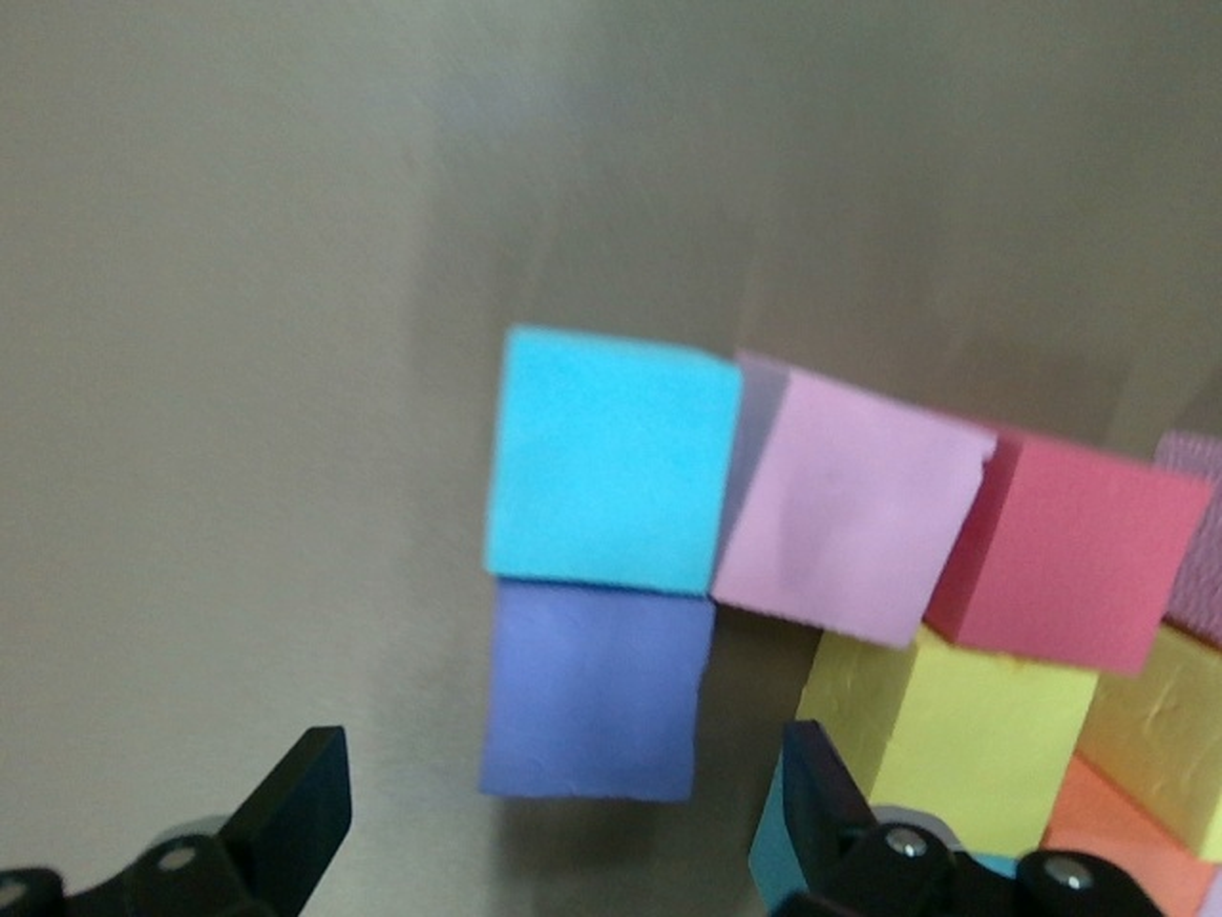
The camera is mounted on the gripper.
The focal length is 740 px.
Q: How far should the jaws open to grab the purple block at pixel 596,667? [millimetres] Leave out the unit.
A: 53
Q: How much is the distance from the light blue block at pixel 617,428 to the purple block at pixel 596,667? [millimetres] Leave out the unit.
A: 62
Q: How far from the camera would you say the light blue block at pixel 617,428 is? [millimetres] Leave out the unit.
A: 180
